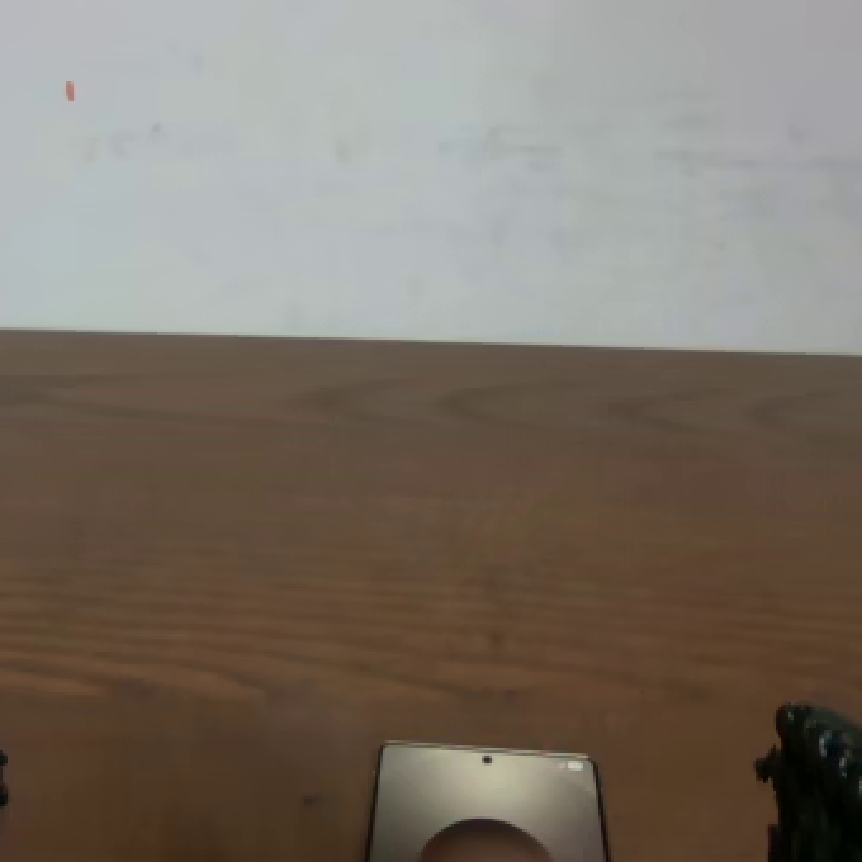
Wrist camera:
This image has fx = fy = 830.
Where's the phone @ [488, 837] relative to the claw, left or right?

Right.

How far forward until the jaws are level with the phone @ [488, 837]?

Something like 113 mm.

